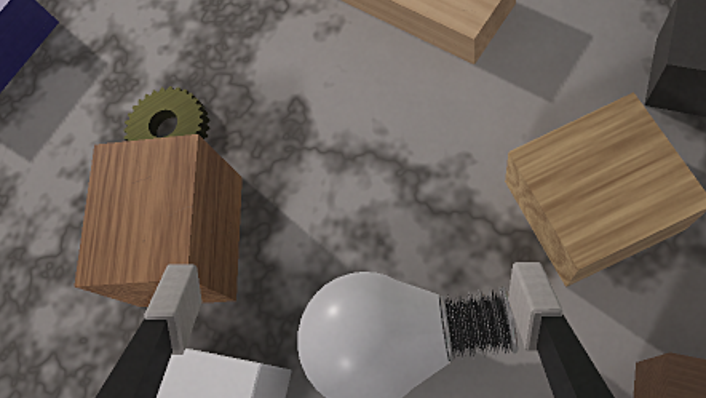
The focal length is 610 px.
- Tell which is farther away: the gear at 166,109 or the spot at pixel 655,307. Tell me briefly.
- the gear at 166,109
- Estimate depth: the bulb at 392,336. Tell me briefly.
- Depth: 21.7 centimeters.
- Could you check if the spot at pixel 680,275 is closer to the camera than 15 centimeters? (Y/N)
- N
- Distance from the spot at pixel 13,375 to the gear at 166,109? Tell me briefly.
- Straight line: 14.4 centimeters.
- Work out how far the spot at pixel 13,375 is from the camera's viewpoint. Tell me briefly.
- 29.2 centimeters from the camera.
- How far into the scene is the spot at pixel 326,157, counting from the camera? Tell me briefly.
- Estimated at 29.8 centimeters.
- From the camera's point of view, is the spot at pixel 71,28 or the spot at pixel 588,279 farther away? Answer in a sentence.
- I'd go with the spot at pixel 71,28.
